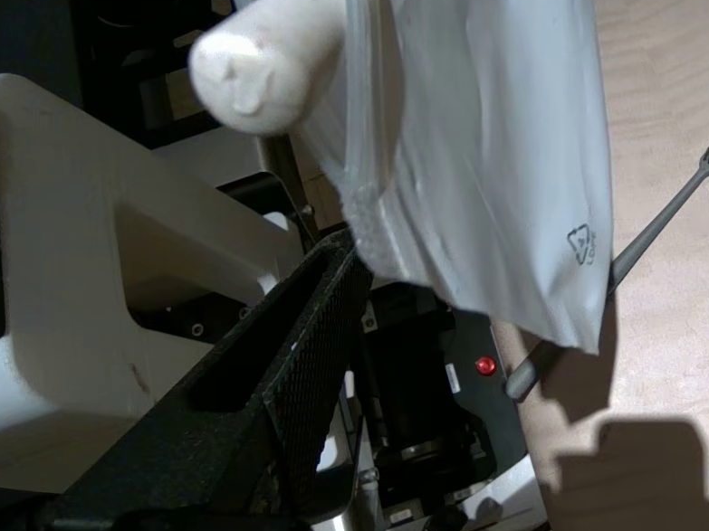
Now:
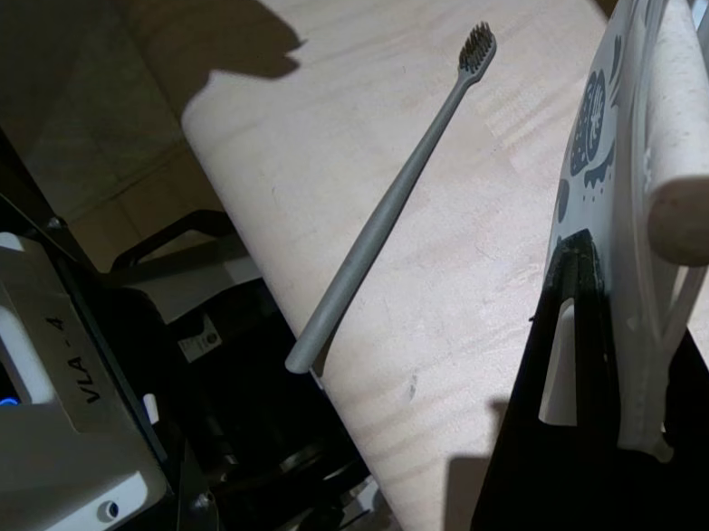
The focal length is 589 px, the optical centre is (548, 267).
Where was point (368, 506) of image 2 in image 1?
[471, 513]
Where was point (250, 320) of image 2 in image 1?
[403, 314]
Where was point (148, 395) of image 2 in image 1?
[349, 372]
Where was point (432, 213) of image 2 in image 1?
[652, 283]
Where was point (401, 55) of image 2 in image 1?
[650, 138]
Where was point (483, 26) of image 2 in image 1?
out of view
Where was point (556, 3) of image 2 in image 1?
out of view
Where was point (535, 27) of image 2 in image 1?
out of view
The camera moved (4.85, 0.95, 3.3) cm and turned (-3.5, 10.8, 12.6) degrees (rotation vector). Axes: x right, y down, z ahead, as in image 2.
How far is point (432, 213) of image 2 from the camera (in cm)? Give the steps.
In image 1: (652, 283)
Lens distortion: small
With the camera's turn undone = (652, 283) rotated by (3.5, -10.8, -12.6) degrees = (538, 237)
Disparity in x = 538 - 432 = 106 px
Pixels from centre = 538 - 548 = -10 px
Depth = (focal length * move right - pixels from centre * move ahead) / disparity = (589 * 4.85 - (-10) * 3.3) / 106 = (2856.65 - (-33)) / 106 = 2889.65 / 106 = 27.3 cm
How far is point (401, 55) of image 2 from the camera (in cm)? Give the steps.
In image 1: (650, 138)
Lens distortion: small
With the camera's turn undone = (650, 138) rotated by (3.5, -10.8, -12.6) degrees = (505, 94)
Disparity in x = 505 - 401 = 104 px
Pixels from centre = 505 - 548 = -43 px
Depth = (focal length * move right - pixels from centre * move ahead) / disparity = (589 * 4.85 - (-43) * 3.3) / 104 = (2856.65 - (-141.9)) / 104 = 2998.55 / 104 = 28.8 cm
